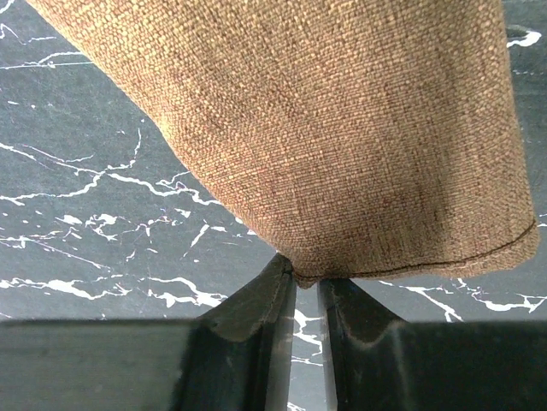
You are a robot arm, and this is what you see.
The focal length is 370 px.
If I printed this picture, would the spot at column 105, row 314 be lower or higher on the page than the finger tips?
Lower
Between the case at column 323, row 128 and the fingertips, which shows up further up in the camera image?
The case at column 323, row 128
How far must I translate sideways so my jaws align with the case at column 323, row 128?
Right 0.2in
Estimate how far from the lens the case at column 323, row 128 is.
3.5in
